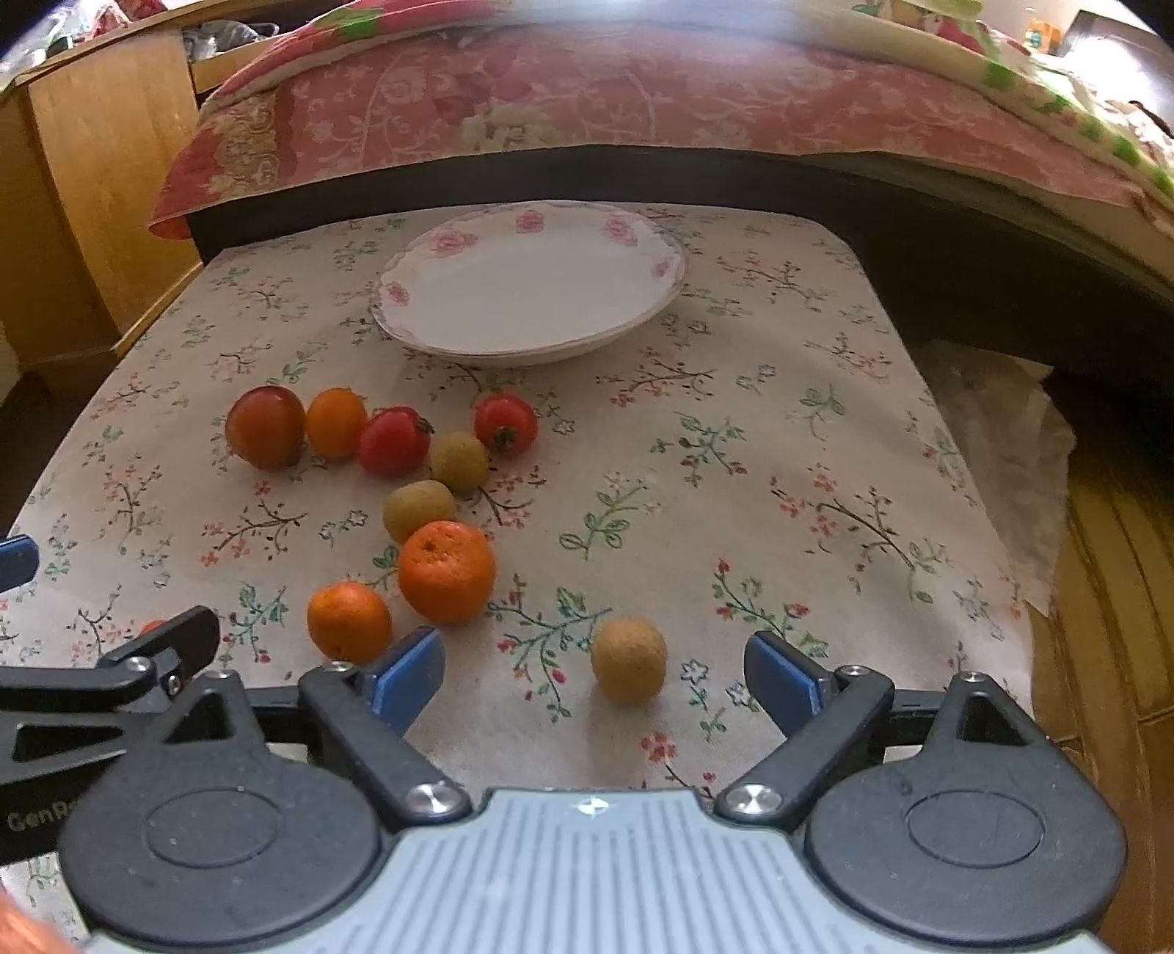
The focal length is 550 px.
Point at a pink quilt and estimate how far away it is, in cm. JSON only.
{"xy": [344, 97], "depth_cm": 33.8}
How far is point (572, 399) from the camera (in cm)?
26.6
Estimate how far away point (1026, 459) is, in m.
0.566
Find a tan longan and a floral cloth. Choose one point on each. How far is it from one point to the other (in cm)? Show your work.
Tan longan: pixel (629, 654), depth ≈ 16.8 cm
Floral cloth: pixel (756, 461), depth ≈ 23.5 cm
Gap across the image ≈ 9.0 cm
Depth gap = 23.5 - 16.8 = 6.7 cm
Distance = √(gap across the image² + depth gap²) = √(9.0² + 6.7²) = 11.2 cm
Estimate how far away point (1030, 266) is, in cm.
37.2
